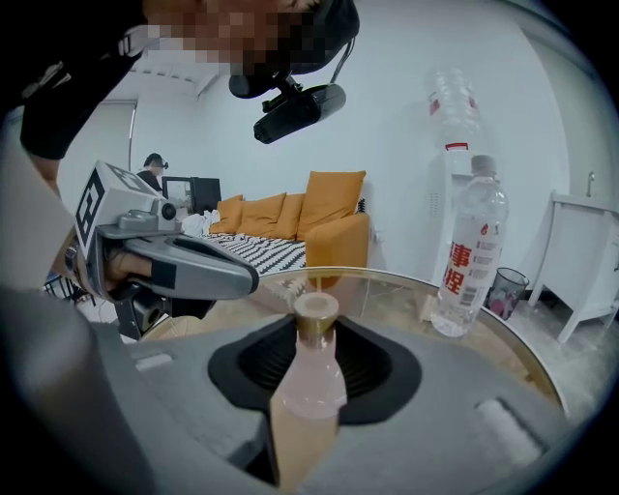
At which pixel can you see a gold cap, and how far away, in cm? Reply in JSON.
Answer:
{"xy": [316, 314], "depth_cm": 9.3}

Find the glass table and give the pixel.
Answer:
(514, 334)

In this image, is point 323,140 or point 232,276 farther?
point 323,140

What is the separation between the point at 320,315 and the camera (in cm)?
9.2

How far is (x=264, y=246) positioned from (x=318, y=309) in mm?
842

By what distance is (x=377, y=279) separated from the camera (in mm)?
353

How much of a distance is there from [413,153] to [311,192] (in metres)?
0.747

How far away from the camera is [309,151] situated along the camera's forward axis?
1.086 m

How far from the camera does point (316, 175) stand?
3.395ft

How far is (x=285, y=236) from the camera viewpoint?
102.4cm

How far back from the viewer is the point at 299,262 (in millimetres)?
649

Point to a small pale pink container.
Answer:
(312, 379)

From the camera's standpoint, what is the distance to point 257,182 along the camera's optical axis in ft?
4.712

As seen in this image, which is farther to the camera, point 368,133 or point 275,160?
point 275,160

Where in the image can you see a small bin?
[504,290]

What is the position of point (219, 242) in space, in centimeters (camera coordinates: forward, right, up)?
(107.6, -76.6, -0.1)

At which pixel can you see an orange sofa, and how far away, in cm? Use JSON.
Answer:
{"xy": [330, 207], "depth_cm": 90.8}

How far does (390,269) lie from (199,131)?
135.00 inches

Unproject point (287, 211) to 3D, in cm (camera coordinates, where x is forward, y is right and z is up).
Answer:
(107.7, -18.7, 23.3)

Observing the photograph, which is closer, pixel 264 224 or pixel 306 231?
pixel 306 231

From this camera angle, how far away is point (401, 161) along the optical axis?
0.802 m

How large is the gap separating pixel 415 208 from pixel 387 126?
0.593 meters
